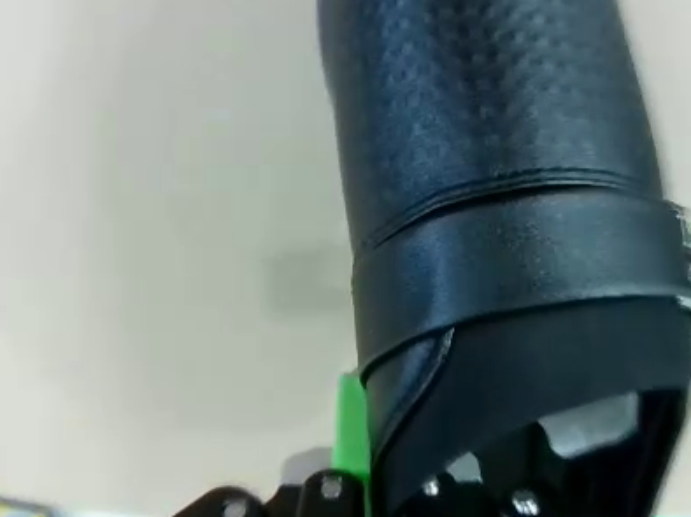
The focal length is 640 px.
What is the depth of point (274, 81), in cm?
24.4
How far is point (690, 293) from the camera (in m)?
0.098
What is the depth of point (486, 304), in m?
0.096
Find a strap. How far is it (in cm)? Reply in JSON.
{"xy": [576, 246], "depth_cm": 9.6}
